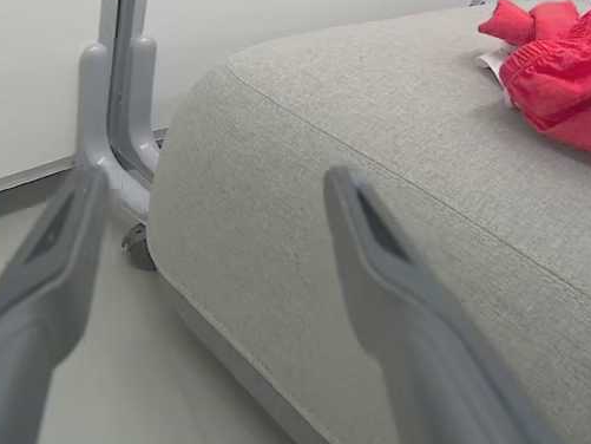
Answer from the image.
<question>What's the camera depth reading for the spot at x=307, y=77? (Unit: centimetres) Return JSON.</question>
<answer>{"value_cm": 47.8}</answer>
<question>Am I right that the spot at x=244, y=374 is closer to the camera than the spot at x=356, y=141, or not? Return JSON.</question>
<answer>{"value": false}</answer>
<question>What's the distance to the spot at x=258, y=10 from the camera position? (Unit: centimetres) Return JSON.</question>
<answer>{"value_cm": 89.0}</answer>
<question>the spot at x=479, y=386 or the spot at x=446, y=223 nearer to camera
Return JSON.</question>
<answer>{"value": "spot at x=479, y=386"}</answer>
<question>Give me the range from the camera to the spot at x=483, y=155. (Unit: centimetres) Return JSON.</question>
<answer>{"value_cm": 41.1}</answer>
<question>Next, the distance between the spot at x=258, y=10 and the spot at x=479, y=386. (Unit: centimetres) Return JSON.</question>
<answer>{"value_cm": 90.2}</answer>
